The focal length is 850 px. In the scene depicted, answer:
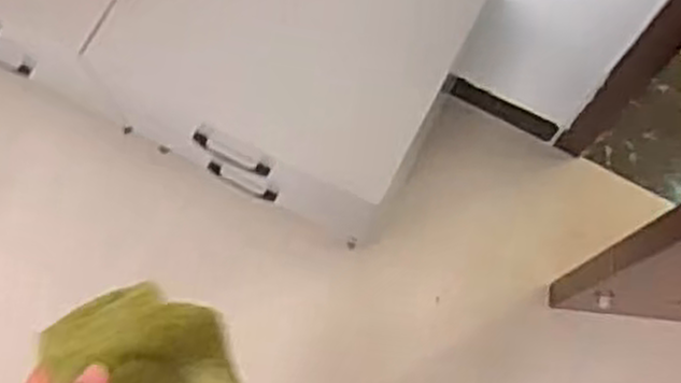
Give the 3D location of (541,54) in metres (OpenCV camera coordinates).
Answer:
(0.368, -0.250, 1.574)

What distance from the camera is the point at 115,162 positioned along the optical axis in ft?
5.585

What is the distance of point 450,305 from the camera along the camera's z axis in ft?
5.263

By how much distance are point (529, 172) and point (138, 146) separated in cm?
76.0

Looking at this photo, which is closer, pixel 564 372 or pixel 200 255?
pixel 564 372

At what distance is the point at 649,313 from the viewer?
1.434 metres

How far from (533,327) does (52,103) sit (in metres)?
1.024

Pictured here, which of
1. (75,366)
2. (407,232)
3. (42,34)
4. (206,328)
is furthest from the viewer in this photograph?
(407,232)

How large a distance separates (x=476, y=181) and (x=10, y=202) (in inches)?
37.00

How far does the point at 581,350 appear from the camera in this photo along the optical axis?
1516mm

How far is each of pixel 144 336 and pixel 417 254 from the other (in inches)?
44.27

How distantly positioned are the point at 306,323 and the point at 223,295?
0.178 m

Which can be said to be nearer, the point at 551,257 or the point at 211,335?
the point at 211,335

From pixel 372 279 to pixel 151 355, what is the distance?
112.2cm

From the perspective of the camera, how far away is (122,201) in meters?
1.727

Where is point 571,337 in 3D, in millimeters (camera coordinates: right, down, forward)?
(417, 263, 1533)

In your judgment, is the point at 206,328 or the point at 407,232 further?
the point at 407,232

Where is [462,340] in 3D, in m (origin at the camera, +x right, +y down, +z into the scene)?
(0.230, 0.282, 1.603)

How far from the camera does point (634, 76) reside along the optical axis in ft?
4.263

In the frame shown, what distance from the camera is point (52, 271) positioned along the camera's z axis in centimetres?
176.1

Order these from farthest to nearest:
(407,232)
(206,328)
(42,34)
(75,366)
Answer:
(407,232), (42,34), (206,328), (75,366)

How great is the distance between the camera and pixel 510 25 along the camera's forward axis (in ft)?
5.205

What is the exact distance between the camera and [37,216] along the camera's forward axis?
1752 mm
